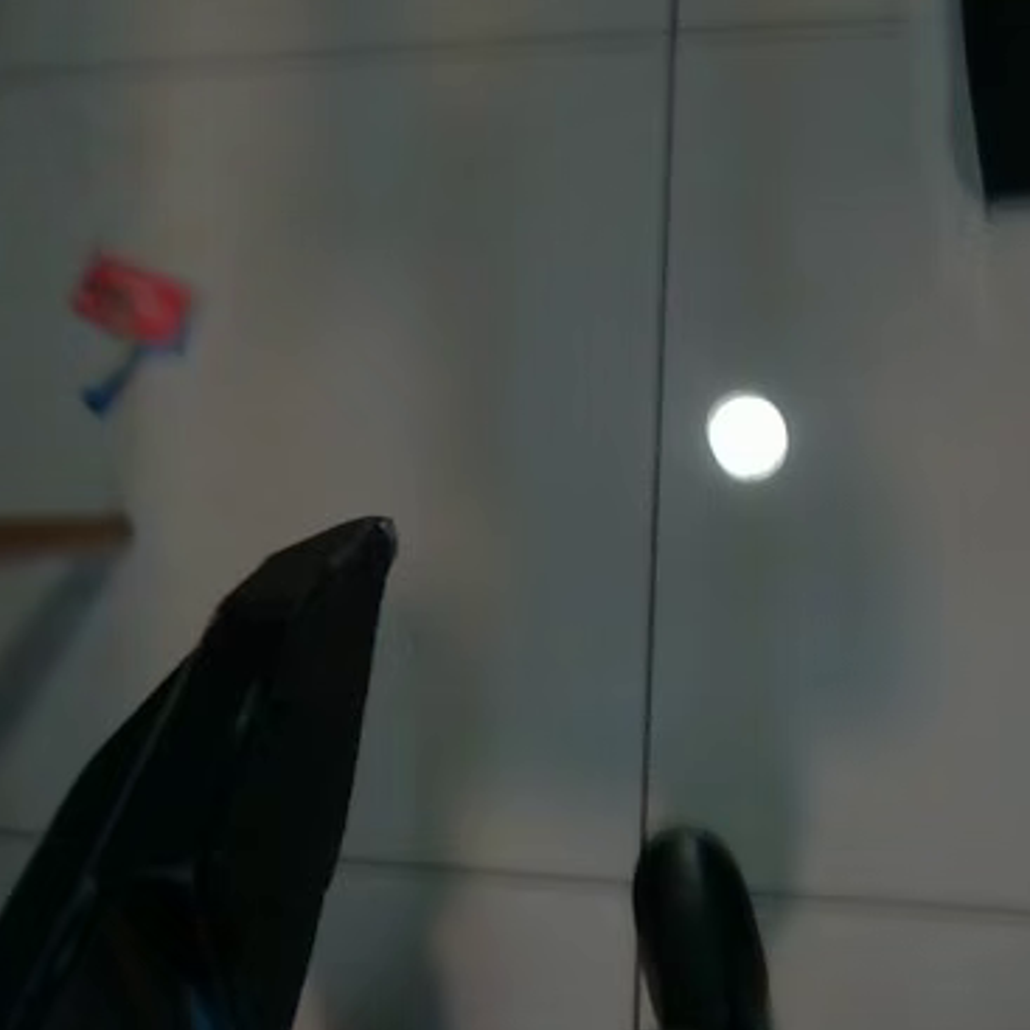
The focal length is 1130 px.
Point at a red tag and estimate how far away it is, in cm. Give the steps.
Location: (138, 304)
Opposite edges: (120, 338), (144, 269)
Apparent span = sqrt((144 - 120)^2 + (338 - 269)^2) = 73 px
Physical span: about 5.3 cm
Depth = focal length * physical span / apparent span = 1130 * 5.3 / 73 = 82.0 cm
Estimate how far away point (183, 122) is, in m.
0.862
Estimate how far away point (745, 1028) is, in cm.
59.0
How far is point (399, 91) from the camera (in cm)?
84.3
